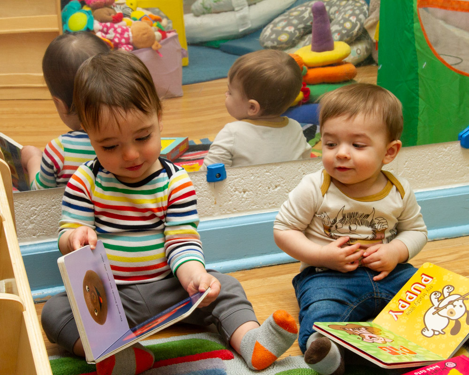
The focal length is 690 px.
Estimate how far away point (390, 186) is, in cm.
141.4
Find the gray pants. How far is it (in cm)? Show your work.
Pixel: (153, 305)
Endpoints: (41, 318), (249, 301)
Span in pixels = √((249 - 41)² + (318 - 301)²) = 209 px
Physical span ≈ 41.1 cm
Depth = focal length × physical span / span in pixels = 690 × 41.1 / 209 = 135.7 cm
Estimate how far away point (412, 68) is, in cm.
161.3
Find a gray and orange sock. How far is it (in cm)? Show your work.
Pixel: (268, 340)
Endpoints: (246, 363), (292, 317)
Span in pixels = √((292 - 246)² + (363 - 317)²) = 65 px
Physical span ≈ 12.0 cm
Depth = focal length × physical span / span in pixels = 690 × 12.0 / 65 = 127.4 cm
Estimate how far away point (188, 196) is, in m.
1.360
